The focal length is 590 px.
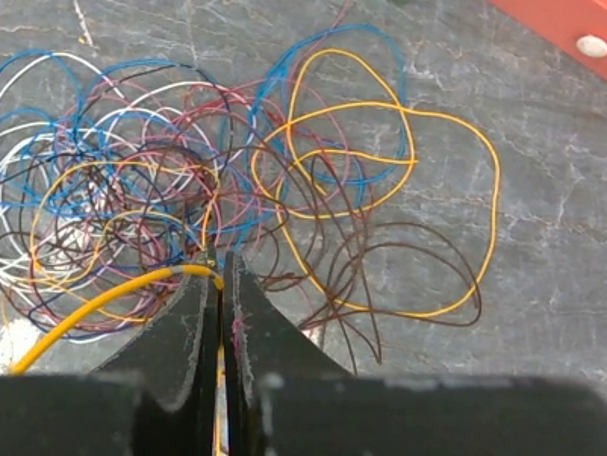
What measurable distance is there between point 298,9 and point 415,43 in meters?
0.095

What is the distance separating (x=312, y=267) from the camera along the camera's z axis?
17.74 inches

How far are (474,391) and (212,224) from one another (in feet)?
1.359

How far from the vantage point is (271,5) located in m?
0.456

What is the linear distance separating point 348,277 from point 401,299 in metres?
0.042

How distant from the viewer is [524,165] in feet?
1.547

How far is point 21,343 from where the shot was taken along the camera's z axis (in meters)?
0.431

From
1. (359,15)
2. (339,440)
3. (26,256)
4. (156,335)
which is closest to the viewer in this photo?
(339,440)

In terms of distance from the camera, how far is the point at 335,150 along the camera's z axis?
1.481 ft

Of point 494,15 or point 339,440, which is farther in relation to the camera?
point 494,15

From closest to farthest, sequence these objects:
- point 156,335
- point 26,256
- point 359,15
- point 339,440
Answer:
point 339,440, point 156,335, point 26,256, point 359,15

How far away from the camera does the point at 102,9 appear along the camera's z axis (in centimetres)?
44.2

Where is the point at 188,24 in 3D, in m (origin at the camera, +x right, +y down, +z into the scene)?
(-0.090, -0.160, 0.449)

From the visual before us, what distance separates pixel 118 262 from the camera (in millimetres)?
435

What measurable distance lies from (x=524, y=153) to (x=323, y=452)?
47.3 cm

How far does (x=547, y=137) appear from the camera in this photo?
1.555 ft

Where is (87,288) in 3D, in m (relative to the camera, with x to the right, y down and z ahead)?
(-0.163, 0.046, 0.435)

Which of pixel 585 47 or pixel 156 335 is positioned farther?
pixel 585 47

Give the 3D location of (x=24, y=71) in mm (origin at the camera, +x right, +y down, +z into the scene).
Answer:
(-219, -122, 435)

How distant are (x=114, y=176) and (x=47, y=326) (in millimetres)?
124

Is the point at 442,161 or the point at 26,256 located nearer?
the point at 26,256

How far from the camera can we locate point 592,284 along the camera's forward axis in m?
0.474

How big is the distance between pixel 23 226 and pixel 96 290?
0.243ft
